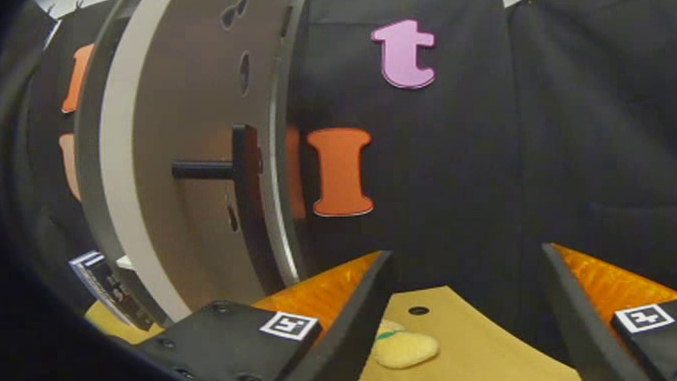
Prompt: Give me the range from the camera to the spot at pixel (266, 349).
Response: 7.6 cm.

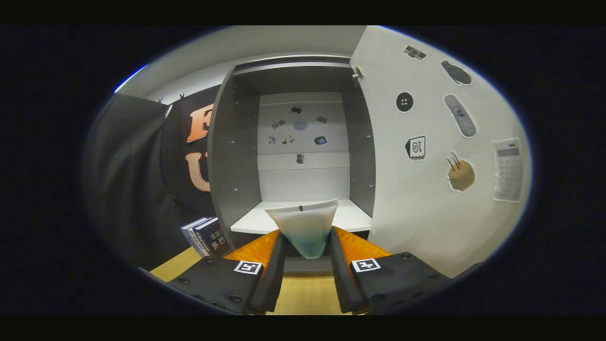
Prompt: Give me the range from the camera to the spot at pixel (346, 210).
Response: 50.5 cm.

